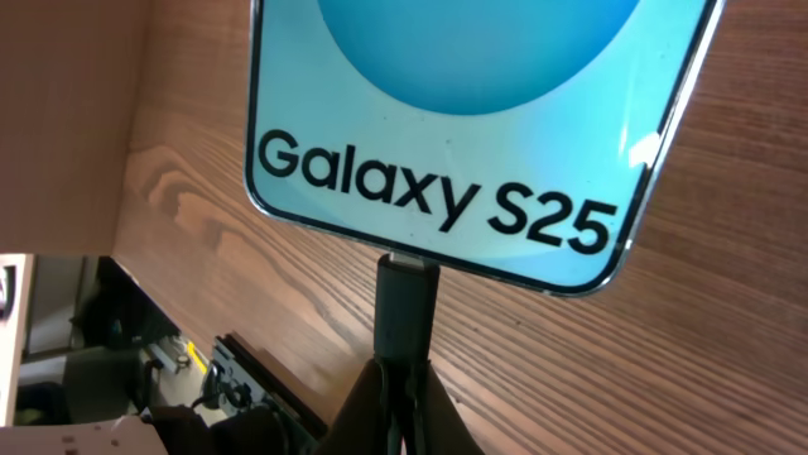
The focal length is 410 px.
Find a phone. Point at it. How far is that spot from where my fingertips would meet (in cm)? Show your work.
Where the fingertips would meet: pixel (399, 377), depth ≈ 9.5 cm
Phone: pixel (463, 120), depth ≈ 6.8 cm
Forward = object depth - fingertip depth = 6.8 - 9.5 = -2.7 cm
Right of the fingertips ≈ 1.1 cm
Down from the fingertips ≈ -5.2 cm
Distance = √(forward² + right² + down²) = √((-2.7)² + 1.1² + (-5.2)²) = 6.0 cm
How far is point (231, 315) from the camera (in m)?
0.517
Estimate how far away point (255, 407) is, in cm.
42.7
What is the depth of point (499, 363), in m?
0.307
